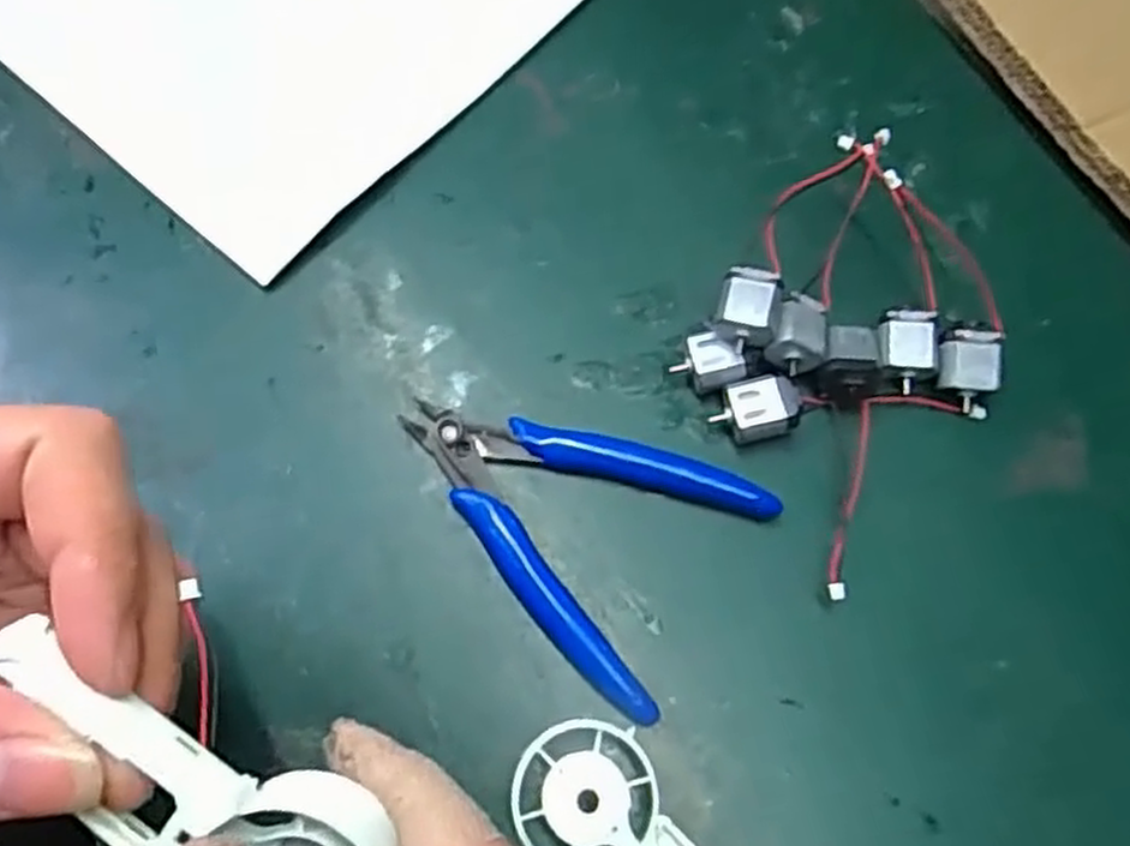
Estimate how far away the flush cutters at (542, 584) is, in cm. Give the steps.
Endpoints: (416, 404), (653, 724)
Physical size ≈ 12.6 cm
Size in pixels = √((653 - 416)² + (724 - 404)²) = 398 px
Focal length ≈ 940 px
Distance from the camera = focal length × physical size / size in pixels = 940 × 12.6 / 398 = 29.8 cm
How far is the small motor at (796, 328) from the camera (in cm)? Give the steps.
Endpoints: (795, 292), (795, 375)
Physical size ≈ 2.7 cm
Size in pixels = 375 - 292 = 83 px
Distance from the camera = focal length × physical size / size in pixels = 940 × 2.7 / 83 = 30.6 cm
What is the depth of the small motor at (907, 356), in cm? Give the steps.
Endpoints: (907, 309), (907, 392)
Physical size ≈ 2.8 cm
Size in pixels = 392 - 309 = 83 px
Distance from the camera = focal length × physical size / size in pixels = 940 × 2.8 / 83 = 31.7 cm
